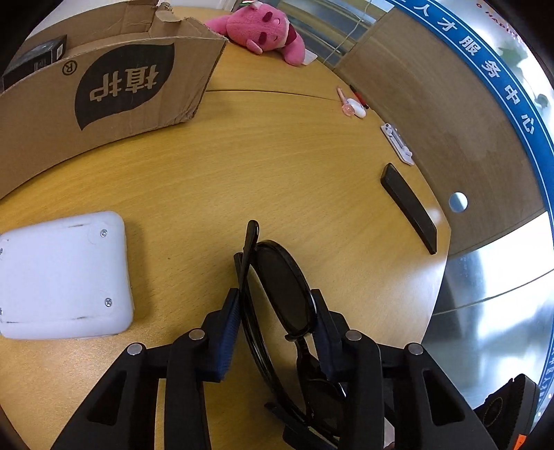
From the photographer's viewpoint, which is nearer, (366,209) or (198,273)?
(198,273)

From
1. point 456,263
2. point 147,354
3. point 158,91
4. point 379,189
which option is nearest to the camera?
point 147,354

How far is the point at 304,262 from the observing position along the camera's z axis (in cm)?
16.6

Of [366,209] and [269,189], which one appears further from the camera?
[366,209]

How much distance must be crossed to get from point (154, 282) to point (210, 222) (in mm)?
56

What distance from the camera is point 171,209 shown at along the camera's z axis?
13.2 centimetres

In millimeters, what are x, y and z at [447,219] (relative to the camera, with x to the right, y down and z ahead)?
(494, -55, 453)

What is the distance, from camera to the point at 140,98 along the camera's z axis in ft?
0.33

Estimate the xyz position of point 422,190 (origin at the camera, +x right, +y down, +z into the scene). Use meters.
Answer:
(0.346, -0.114, 0.398)

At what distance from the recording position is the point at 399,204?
28.3 cm

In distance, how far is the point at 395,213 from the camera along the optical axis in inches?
10.83

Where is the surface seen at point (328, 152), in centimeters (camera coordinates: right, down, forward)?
(6.9, -10.9, 24.6)

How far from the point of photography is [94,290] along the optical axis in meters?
0.07

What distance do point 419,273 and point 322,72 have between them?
20.35 inches

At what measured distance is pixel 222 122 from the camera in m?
0.18

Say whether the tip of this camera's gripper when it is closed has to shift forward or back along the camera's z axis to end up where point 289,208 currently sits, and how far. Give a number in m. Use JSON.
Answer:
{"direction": "forward", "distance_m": 0.049}

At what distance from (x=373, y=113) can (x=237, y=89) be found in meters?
0.42

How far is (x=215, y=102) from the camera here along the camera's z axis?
7.54 inches

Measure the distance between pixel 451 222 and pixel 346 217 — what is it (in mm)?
490

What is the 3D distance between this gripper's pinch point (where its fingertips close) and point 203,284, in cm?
4.4

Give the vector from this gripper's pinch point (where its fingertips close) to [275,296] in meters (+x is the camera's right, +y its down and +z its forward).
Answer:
(0.001, -0.004, -0.019)

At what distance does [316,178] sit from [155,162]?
15.5cm

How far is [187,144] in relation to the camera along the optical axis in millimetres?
157

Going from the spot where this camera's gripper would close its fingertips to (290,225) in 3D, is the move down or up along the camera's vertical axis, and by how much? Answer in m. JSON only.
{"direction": "up", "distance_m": 0.046}

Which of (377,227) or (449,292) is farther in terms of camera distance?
(449,292)

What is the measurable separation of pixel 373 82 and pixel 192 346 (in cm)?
69.0

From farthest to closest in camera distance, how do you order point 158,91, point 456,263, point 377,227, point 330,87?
point 456,263 > point 330,87 > point 377,227 > point 158,91
